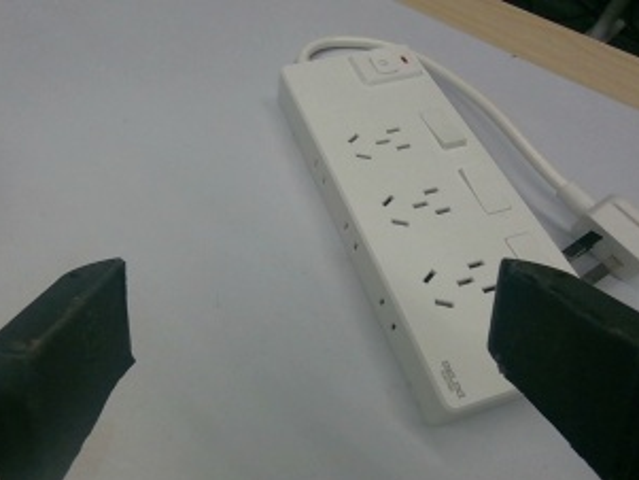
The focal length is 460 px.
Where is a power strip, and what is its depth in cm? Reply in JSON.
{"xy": [412, 213], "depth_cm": 22.3}
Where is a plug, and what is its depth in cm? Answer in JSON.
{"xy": [627, 234], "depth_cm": 20.7}
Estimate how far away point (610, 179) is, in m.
0.266
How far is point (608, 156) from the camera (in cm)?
27.6
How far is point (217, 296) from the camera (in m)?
0.227
